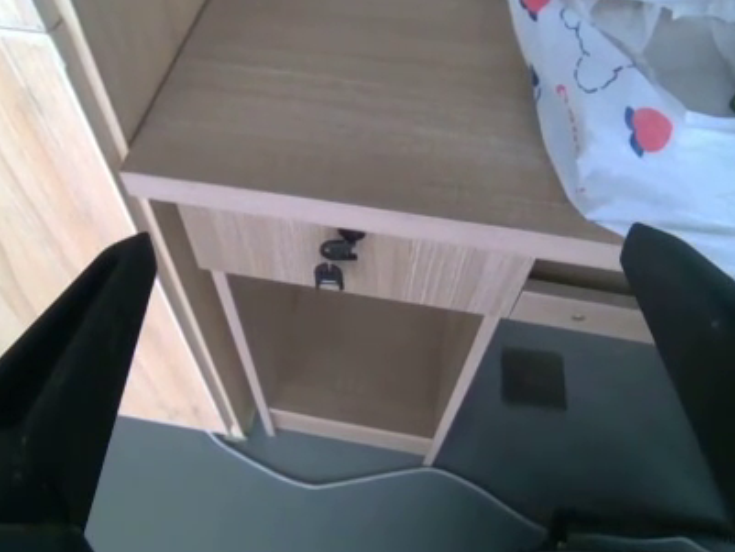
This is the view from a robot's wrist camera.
Which of the surface at <724, 22> and the bag at <695, 136> is at the greater distance from the camera?
1: the bag at <695, 136> 2: the surface at <724, 22>
2
Depth of the surface at <658, 175> from the viewer?
1: 36.6 cm 2: 19.4 cm
1
Tell me which of the surface at <310, 356> and the surface at <127, 88> sits nearer to the lens.
1: the surface at <127, 88> 2: the surface at <310, 356>
1
how far away is the locked drawer at <334, 257> from the camera in this shot
1: 67.0 cm 2: 95.3 cm 3: 47.1 cm
3
Depth of the surface at <164, 209> from the viewer?
1: 31.5 cm 2: 11.8 cm 3: 51.6 cm 4: 19.2 cm
3
